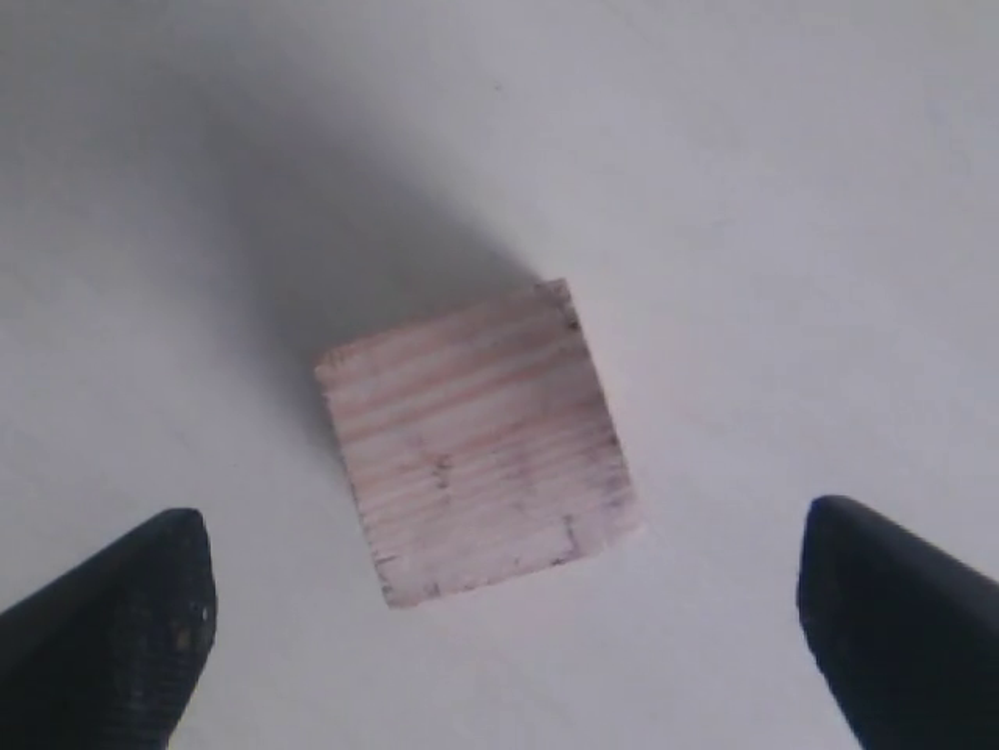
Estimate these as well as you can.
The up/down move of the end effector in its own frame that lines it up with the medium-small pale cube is 0.3 in up.
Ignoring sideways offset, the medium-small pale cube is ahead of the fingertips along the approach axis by 0.9 in.
